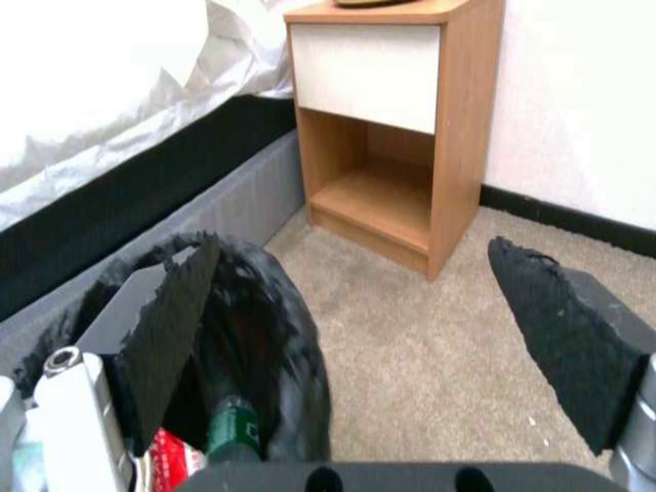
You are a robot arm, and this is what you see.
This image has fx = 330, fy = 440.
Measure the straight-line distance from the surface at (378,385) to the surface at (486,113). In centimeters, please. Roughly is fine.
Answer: 56 cm or so.
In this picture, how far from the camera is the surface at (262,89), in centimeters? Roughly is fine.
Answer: Roughly 82 cm from the viewpoint.
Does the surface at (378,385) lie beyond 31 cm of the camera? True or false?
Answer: True.
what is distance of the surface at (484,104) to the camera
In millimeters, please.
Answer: 794 mm from the camera.
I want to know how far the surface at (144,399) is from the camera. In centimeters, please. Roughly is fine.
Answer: Depth: 8 cm.
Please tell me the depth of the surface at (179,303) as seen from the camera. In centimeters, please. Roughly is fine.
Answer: Estimated at 10 cm.
